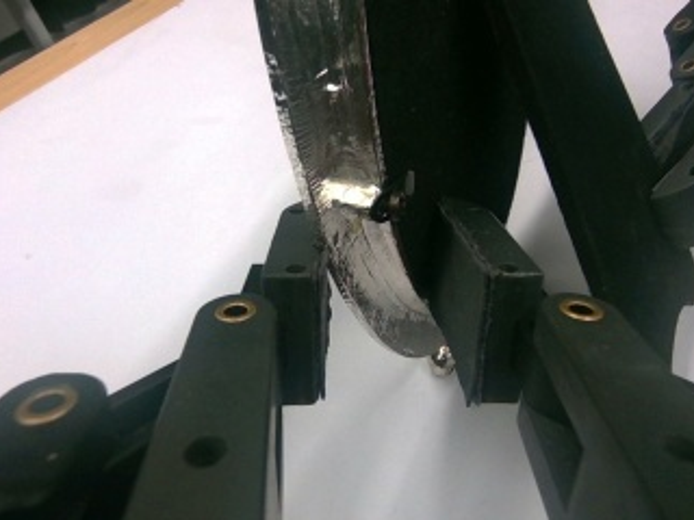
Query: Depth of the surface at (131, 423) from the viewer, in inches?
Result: 2.7 inches
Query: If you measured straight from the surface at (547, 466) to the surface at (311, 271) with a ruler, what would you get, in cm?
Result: 4.9 centimeters
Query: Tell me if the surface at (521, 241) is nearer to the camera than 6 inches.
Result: no
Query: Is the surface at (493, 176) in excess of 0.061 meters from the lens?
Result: yes
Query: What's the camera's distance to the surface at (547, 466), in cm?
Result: 7.2 centimeters
